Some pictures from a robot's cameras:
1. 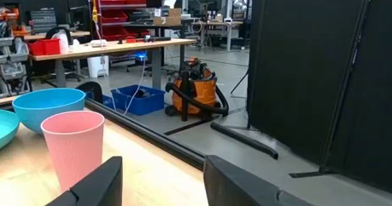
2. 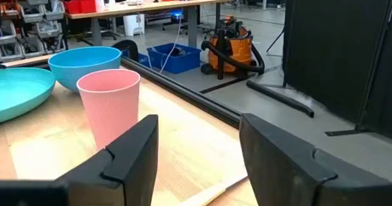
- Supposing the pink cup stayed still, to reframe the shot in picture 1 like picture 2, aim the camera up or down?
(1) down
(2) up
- (1)
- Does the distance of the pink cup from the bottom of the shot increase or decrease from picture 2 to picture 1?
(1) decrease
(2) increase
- (1)
